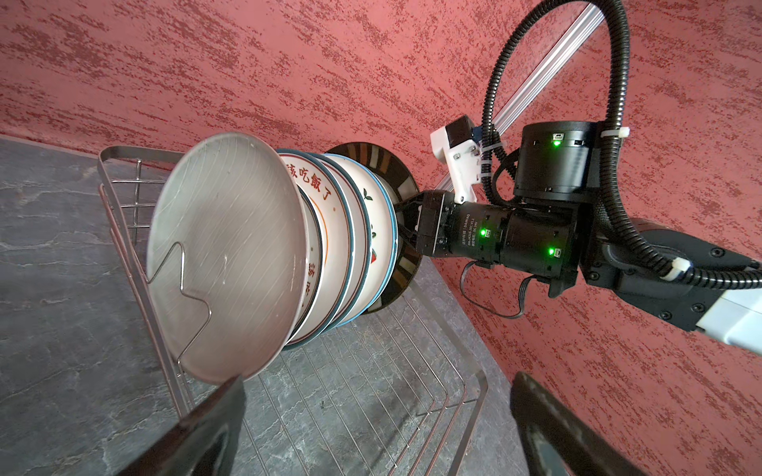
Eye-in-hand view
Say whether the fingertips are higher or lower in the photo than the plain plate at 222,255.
Lower
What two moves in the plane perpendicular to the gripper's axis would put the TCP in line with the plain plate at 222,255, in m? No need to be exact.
Left: 0.14 m, down: 0.04 m
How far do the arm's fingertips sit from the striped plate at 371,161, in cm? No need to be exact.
About 30 cm
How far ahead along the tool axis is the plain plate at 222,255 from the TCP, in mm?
About 158 mm
